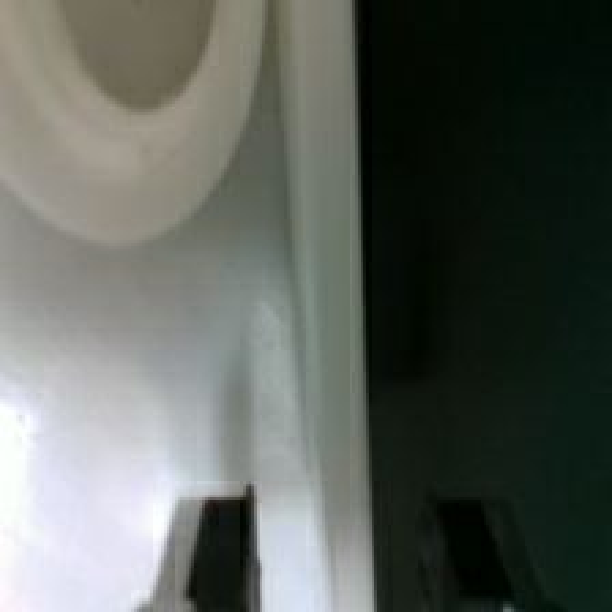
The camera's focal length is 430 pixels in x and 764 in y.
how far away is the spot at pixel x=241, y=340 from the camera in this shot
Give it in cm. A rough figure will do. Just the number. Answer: 9
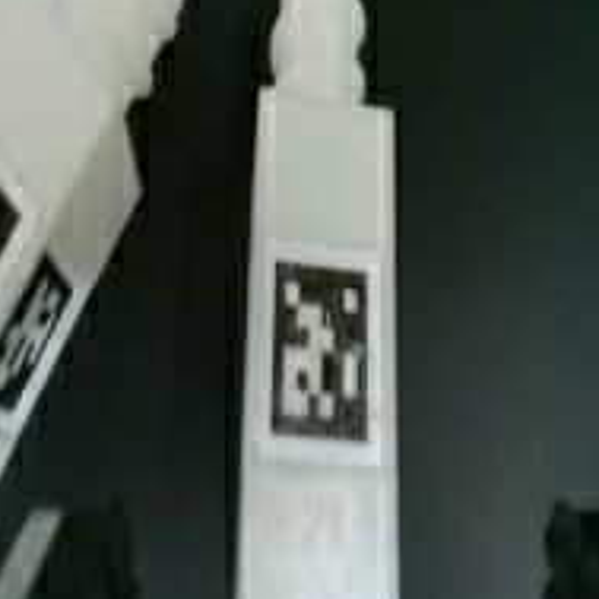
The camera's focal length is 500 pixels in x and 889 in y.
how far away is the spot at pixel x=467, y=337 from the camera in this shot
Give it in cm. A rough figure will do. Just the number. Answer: 14
